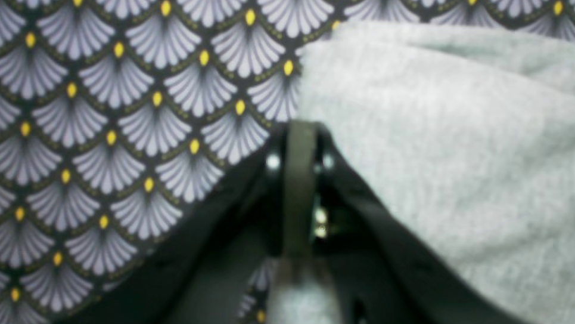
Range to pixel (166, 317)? Its depth is about 2.1 inches.
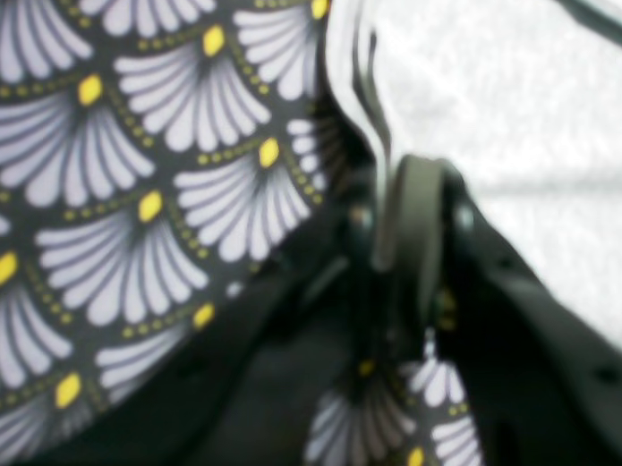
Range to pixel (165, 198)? Its depth is about 4.3 inches.
